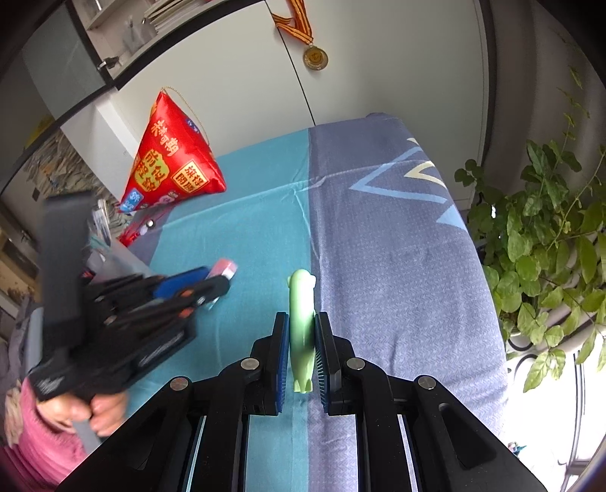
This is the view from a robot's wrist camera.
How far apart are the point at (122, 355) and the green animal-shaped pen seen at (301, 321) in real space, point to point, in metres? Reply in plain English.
A string stretched from the point at (122, 355) to the green animal-shaped pen seen at (301, 321) would measure 0.096 m.
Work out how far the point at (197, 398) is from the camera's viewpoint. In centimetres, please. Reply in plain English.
The estimated depth of the point at (197, 398) from the camera is 6.5 cm.
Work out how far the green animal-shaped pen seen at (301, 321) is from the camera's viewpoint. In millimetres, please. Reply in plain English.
In this image, the depth of the green animal-shaped pen seen at (301, 321) is roughly 118 mm.
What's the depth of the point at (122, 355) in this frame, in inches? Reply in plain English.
The point at (122, 355) has a depth from the camera of 3.2 in.
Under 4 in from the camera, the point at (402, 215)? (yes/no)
No.
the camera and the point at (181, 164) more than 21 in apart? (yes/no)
No.
